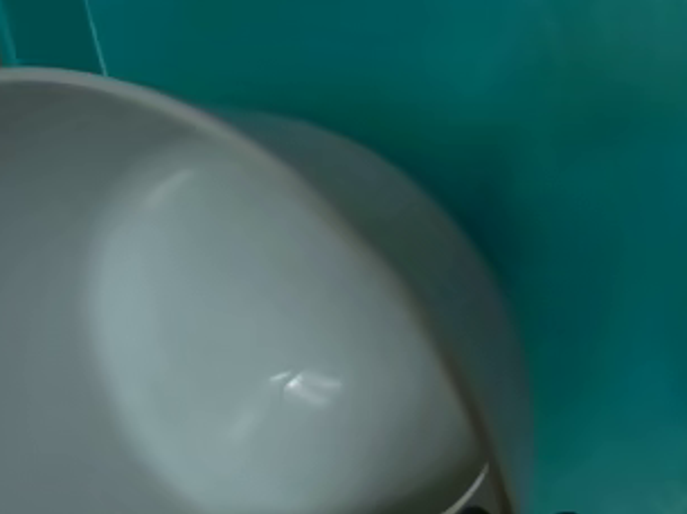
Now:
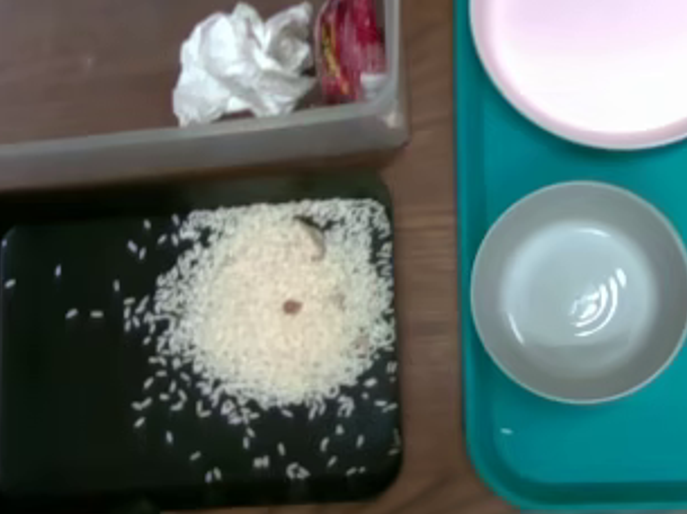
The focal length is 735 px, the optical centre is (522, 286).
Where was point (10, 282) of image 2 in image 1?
out of view
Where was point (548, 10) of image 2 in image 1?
out of view
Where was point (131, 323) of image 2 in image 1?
out of view
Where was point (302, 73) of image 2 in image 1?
out of view
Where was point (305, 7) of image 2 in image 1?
out of view
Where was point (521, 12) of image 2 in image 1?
out of view
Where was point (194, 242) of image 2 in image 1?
out of view
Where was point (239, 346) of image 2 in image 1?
out of view
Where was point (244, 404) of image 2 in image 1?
out of view
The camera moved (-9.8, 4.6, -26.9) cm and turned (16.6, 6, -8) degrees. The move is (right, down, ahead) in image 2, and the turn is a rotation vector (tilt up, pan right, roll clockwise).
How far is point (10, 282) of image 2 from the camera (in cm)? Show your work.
Match in image 1: out of view, so can't triangulate
Estimated depth ≈ 44.7 cm
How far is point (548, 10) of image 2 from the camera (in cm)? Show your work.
Match in image 1: out of view, so can't triangulate
Estimated depth ≈ 45.3 cm
